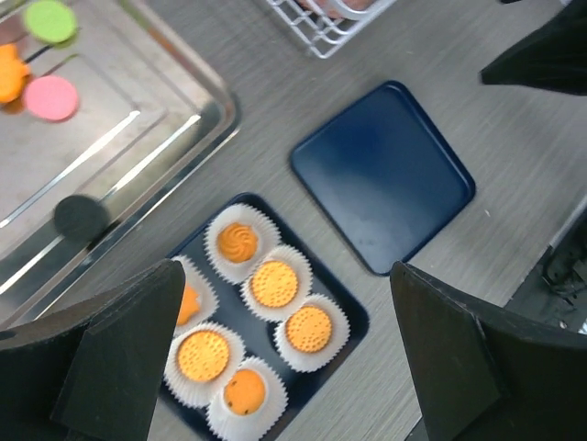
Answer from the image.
Would a sticker reading 'bigger of the pair' be misplaced if it went on the orange cookie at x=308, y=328 rather than the dark blue dish at x=380, y=169?
A: yes
B: no
-> A
Comparing the dark blue dish at x=380, y=169 with the orange cookie, is it an error to call the dark blue dish at x=380, y=169 the smaller one?
A: yes
B: no
-> A
